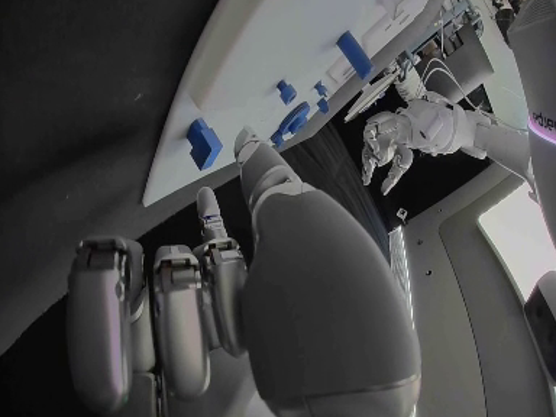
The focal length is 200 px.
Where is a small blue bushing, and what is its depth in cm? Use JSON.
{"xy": [207, 146], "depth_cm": 12.8}
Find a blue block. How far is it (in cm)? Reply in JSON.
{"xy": [346, 42], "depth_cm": 13.3}
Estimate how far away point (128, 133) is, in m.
0.100
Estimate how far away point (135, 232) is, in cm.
21.7
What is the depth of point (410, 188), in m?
2.574
